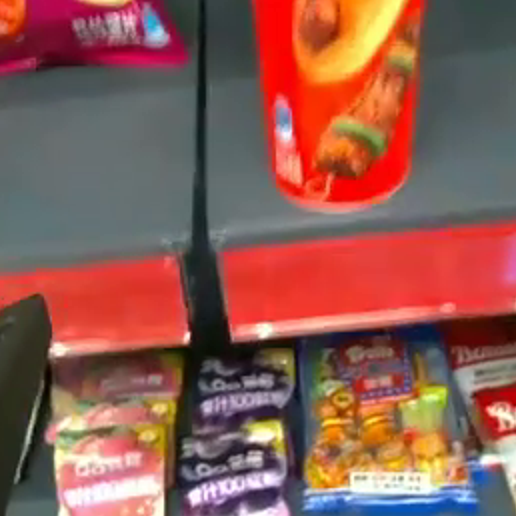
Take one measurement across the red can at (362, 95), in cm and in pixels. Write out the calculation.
True size ≈ 5.9 cm
Edge pixels: (265, 95), (415, 95)
Size in the image = 415 − 265 = 150 px
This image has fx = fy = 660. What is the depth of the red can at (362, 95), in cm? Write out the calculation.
Depth = focal length × true size ÷ size in the image = 660 × 5.9 ÷ 150 = 26.0 cm
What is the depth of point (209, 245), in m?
0.295
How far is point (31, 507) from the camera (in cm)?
68.4
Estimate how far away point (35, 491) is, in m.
0.695
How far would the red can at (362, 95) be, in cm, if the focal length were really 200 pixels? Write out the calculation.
Depth = focal length × true size ÷ size in the image = 200 × 5.9 ÷ 150 = 7.9 cm
